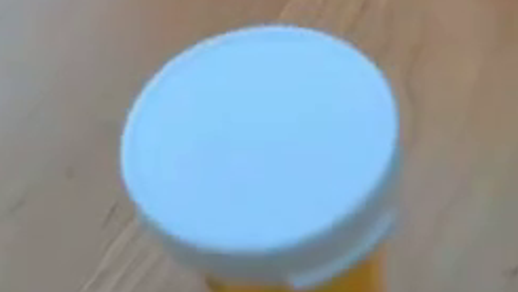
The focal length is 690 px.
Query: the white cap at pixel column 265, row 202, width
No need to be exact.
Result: Roughly 25 mm.
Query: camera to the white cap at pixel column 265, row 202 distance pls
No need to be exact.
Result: Approximately 59 mm.
